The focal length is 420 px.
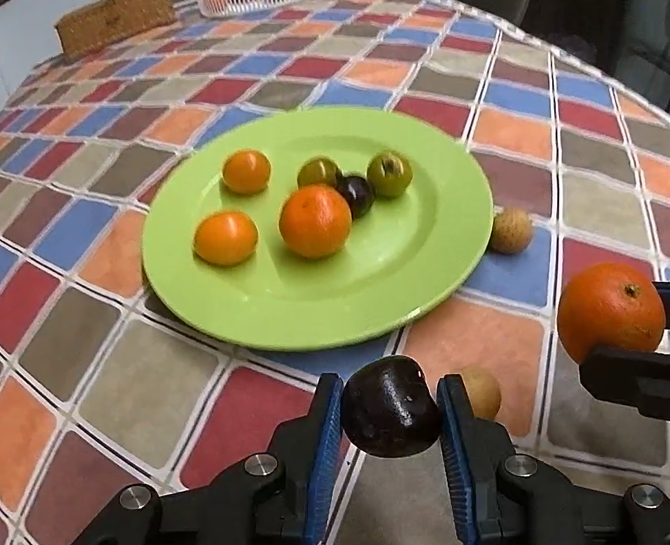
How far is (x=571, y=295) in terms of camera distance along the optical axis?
12.8 cm

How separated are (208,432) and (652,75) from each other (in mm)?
1549

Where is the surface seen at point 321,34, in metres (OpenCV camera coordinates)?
(-0.028, -0.334, 0.532)

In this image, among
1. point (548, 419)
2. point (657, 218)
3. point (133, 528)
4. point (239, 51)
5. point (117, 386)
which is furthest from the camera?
point (239, 51)

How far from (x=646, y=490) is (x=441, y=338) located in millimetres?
149

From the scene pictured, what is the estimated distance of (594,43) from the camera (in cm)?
188.9

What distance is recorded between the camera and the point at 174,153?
0.349 m

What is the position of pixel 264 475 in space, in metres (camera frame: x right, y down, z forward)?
(-0.015, 0.040, 0.078)

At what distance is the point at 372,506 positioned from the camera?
15.6 cm

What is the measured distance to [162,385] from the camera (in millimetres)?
203

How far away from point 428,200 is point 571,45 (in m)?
2.340

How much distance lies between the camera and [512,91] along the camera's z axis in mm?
383

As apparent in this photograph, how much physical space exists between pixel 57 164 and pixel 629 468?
53.9 cm

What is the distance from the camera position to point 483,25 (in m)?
0.550

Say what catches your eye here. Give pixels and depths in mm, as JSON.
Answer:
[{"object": "green plate", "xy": [395, 293], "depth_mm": 207}, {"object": "dark plum", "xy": [390, 418], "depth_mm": 105}, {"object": "largest", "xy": [315, 220], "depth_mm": 221}, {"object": "woven box", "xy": [115, 15], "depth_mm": 664}, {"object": "checkered tablecloth", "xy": [50, 431], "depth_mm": 188}, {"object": "tan round fruit", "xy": [482, 393], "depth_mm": 161}]

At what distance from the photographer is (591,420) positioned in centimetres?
16.5

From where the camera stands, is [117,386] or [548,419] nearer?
[548,419]
